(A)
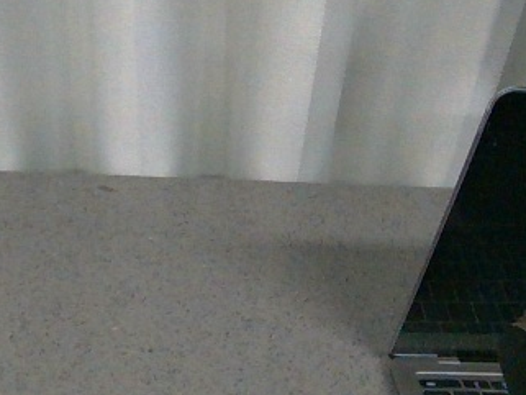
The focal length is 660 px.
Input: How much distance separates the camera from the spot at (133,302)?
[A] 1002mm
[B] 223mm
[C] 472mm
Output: [C] 472mm
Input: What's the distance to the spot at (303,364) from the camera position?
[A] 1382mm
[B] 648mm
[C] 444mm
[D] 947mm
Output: [C] 444mm
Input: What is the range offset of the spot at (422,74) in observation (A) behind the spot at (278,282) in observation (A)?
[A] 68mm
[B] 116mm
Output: [B] 116mm
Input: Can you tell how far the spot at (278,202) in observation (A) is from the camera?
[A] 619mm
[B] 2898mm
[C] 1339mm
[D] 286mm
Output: [A] 619mm
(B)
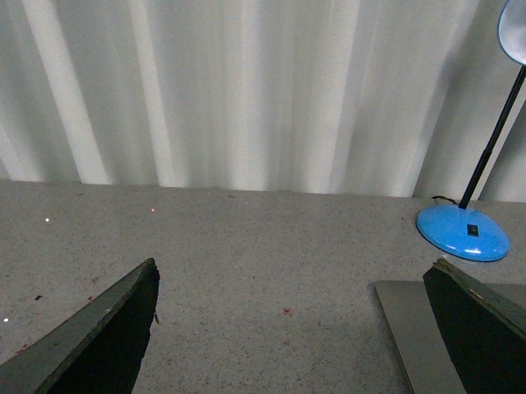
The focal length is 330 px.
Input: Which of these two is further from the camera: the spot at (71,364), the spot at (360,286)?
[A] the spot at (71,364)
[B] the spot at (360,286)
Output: [B] the spot at (360,286)
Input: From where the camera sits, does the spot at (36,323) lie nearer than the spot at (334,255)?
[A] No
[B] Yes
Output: [B] Yes
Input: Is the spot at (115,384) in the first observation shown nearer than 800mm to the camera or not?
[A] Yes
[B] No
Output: [A] Yes
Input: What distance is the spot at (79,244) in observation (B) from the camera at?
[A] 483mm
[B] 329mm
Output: [A] 483mm
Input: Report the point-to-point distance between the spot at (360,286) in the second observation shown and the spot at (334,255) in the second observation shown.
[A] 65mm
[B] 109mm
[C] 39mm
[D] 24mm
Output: [A] 65mm
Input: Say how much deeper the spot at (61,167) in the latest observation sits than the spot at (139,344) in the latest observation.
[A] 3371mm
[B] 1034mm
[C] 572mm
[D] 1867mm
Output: [C] 572mm
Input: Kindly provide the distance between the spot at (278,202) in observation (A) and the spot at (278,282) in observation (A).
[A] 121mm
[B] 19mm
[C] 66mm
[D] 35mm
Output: [A] 121mm
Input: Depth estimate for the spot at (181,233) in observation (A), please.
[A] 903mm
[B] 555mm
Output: [B] 555mm
